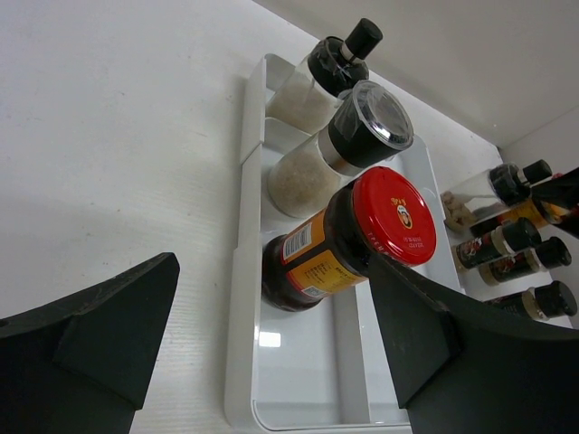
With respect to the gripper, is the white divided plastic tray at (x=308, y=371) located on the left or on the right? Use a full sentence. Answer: With respect to the fingers, the white divided plastic tray at (x=308, y=371) is located on the right.
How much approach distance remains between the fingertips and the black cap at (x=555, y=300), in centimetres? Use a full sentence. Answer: The forward distance from the fingertips along the approach axis to the black cap at (x=555, y=300) is 10 cm.
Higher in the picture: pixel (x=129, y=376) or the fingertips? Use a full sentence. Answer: In the picture, the fingertips appear higher than pixel (x=129, y=376).
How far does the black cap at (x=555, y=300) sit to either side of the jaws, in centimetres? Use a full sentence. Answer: The TCP must translate sideways to align with the black cap at (x=555, y=300), by 31 cm right.
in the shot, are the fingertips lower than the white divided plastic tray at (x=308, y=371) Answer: No.
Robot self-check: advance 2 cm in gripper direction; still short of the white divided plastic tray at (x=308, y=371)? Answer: No
